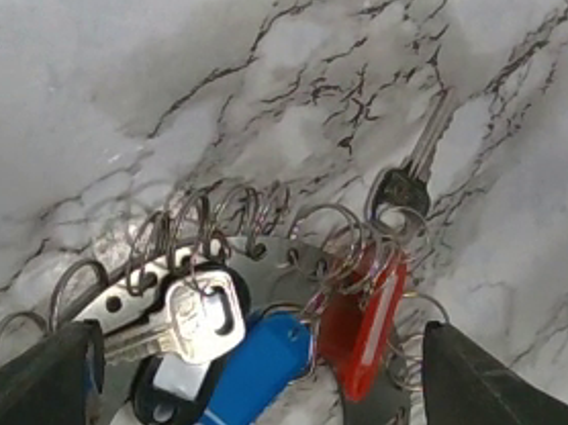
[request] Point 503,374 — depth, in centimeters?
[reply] 11.1 cm
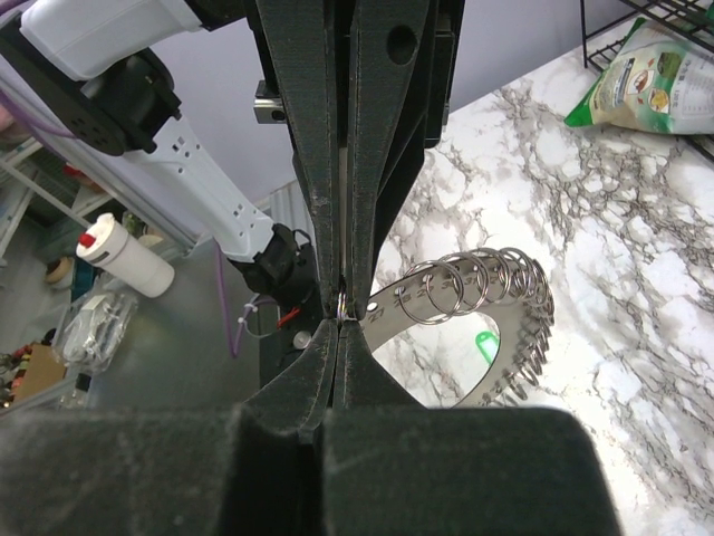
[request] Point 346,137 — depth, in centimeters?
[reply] 13.1 cm
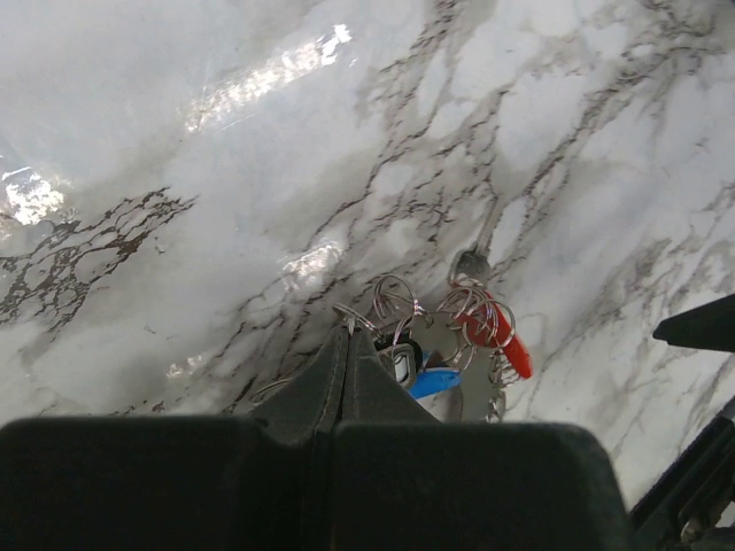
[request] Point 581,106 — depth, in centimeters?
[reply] 23.9 cm
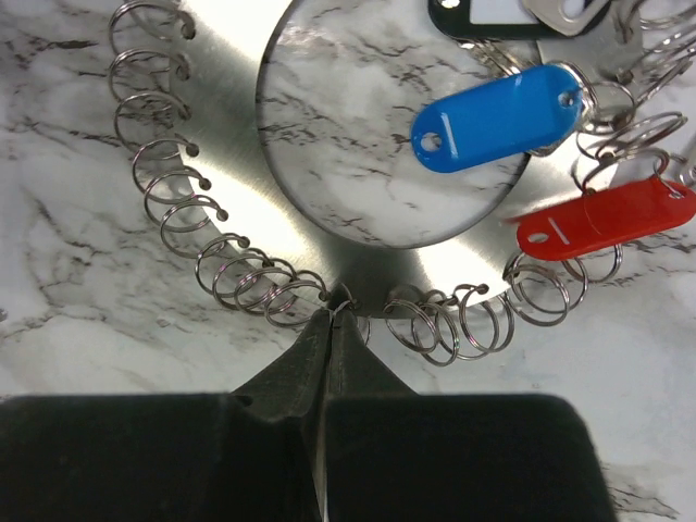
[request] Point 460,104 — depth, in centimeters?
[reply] 12.4 cm
